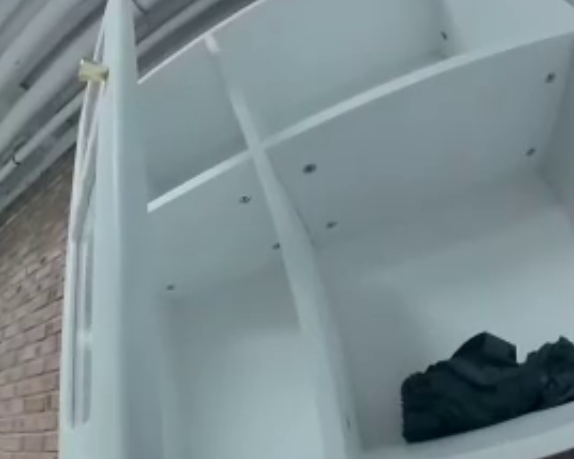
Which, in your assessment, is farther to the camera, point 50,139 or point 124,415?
point 50,139

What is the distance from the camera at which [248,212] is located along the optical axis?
43.3cm

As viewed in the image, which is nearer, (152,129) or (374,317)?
(374,317)

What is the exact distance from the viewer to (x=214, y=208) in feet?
1.343

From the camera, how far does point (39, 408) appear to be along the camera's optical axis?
615 mm

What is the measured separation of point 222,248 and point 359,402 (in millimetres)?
288

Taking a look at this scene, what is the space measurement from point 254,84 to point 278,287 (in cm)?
38.3

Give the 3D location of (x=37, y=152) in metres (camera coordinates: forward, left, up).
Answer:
(1.179, 1.055, 0.422)

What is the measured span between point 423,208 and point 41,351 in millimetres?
1013

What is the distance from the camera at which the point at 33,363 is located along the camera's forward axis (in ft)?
2.311

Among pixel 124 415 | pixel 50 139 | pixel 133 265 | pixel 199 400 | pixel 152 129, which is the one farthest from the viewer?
pixel 50 139

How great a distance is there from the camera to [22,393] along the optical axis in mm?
658

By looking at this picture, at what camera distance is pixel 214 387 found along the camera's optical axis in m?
0.467

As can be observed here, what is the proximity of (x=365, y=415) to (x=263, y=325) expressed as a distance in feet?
0.650

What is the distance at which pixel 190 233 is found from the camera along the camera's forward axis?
0.436 m

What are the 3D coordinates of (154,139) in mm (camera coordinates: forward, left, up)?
(647, 258, 198)

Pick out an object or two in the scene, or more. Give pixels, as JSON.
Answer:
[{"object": "black bag", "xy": [502, 381]}, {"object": "cabinet shelf", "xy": [451, 440]}]

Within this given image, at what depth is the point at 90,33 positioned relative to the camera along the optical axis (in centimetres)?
94.0
